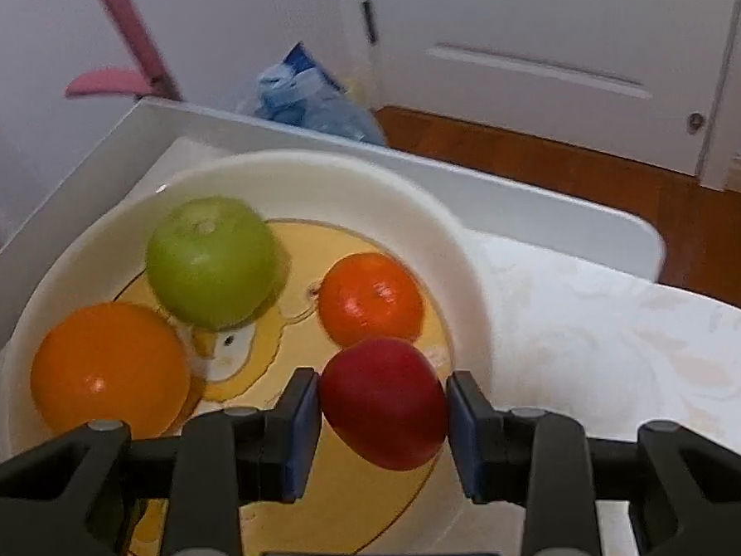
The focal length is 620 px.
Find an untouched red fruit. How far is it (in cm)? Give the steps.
Location: (381, 397)
Opposite edges: (357, 343), (413, 468)
Size in the image = sqrt((413 - 357)^2 + (468 - 343)^2) = 137 px
True size ≈ 3.2 cm
Distance = focal length * true size / size in the image = 620 * 3.2 / 137 = 14.5 cm
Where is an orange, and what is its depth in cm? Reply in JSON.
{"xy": [114, 359], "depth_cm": 19.9}
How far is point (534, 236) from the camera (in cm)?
25.3
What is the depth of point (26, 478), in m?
0.073
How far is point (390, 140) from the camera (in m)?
1.448
